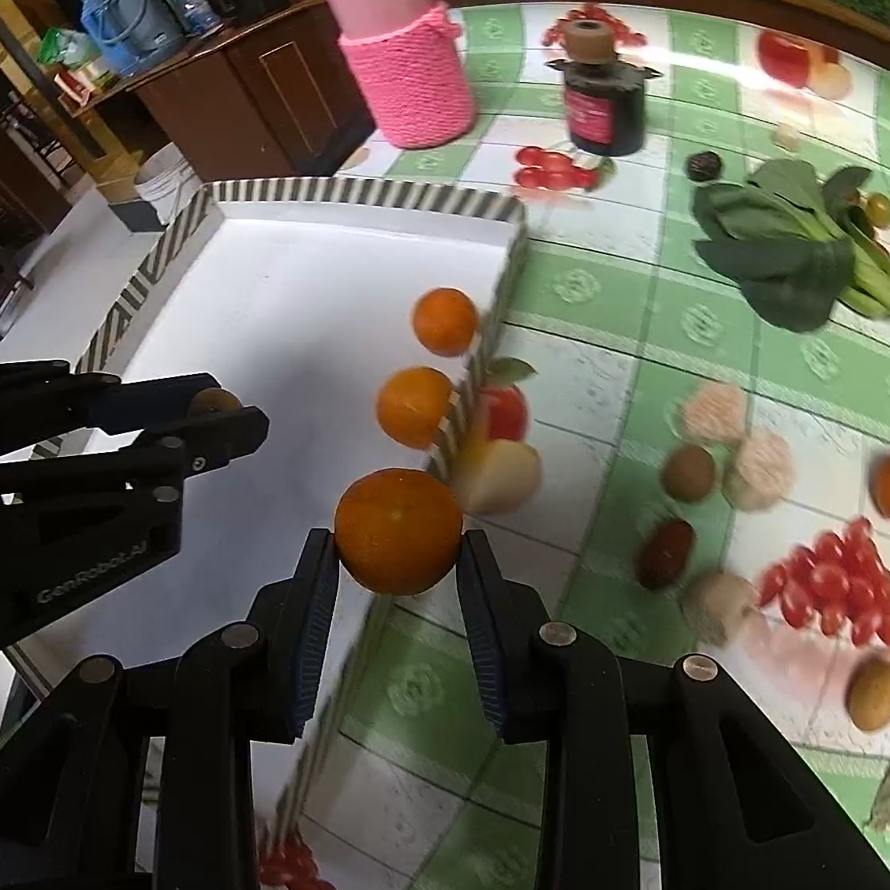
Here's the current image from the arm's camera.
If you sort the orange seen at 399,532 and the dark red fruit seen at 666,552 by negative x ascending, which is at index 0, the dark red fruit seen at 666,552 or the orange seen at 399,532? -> the dark red fruit
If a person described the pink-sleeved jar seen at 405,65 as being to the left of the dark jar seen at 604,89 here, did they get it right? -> yes
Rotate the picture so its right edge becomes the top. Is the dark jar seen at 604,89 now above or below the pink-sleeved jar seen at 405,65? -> above
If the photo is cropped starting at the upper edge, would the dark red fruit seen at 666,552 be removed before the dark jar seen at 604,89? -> no
